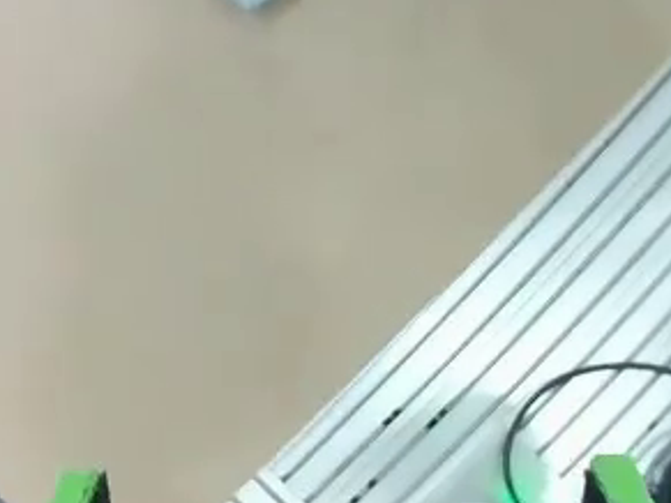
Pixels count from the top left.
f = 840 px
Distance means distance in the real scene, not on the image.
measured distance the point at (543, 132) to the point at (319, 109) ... 6.5 inches
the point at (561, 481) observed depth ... 28.4 inches
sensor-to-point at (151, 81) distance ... 24.4 inches
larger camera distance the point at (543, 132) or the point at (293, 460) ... the point at (293, 460)
